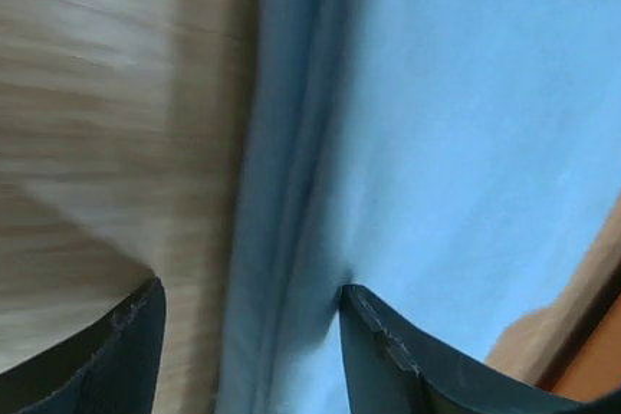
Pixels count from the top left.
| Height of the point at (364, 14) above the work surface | 1.8 cm |
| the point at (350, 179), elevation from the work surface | 2.2 cm |
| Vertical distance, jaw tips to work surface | 1.7 cm |
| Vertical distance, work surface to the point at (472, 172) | 2.1 cm |
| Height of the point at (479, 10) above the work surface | 1.8 cm |
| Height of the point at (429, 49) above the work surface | 1.8 cm |
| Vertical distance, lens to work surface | 10.0 cm |
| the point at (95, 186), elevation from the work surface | 0.0 cm |
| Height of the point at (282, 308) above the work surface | 2.0 cm |
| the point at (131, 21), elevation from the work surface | 0.0 cm |
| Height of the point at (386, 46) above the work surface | 1.8 cm |
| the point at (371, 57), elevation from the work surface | 1.9 cm |
